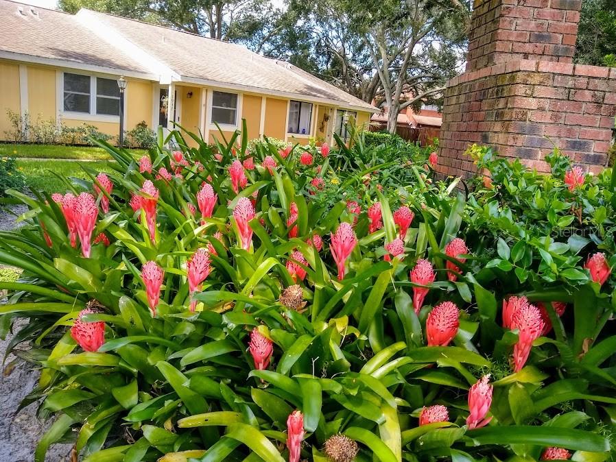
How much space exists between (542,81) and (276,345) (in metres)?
2.95

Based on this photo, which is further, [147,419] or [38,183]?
[38,183]

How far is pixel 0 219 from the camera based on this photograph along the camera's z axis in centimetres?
597

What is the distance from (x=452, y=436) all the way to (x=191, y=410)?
0.69 m

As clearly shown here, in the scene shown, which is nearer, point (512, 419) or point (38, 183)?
point (512, 419)

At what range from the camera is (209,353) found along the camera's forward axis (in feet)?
4.26

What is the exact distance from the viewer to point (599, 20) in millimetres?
11727

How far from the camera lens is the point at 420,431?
1157mm

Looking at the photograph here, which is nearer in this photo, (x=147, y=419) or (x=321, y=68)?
(x=147, y=419)

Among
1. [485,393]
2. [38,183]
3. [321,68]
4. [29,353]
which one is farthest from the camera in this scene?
[321,68]

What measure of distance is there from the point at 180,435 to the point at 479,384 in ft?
2.69

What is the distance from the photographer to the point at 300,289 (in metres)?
1.51

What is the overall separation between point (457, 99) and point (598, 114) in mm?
1203

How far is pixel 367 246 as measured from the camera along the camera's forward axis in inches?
74.9

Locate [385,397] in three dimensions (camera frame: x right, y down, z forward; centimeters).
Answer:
(20, 42, 114)

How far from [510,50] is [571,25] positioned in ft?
1.62

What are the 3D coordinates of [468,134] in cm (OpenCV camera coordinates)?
(141, -84, 393)

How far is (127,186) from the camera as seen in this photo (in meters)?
2.14

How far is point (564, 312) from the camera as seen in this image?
5.03 ft

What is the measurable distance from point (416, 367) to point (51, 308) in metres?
1.26

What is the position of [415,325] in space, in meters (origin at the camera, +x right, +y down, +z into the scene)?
(0.33, 0.29, 1.38)

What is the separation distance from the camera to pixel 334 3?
20.9 metres

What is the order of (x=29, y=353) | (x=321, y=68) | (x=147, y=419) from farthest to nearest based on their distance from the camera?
(x=321, y=68) → (x=29, y=353) → (x=147, y=419)
